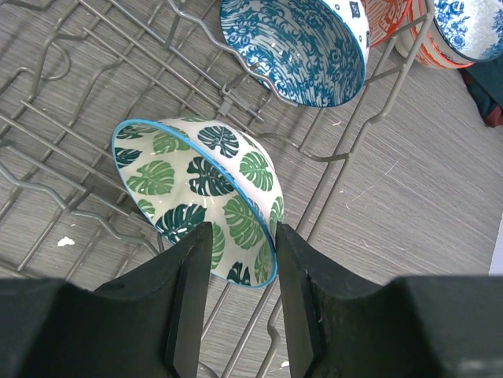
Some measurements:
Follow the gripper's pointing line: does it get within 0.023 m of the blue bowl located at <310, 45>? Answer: no
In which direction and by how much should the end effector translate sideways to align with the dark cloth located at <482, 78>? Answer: That's 0.314 m right.
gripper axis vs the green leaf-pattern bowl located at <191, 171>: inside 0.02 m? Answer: no
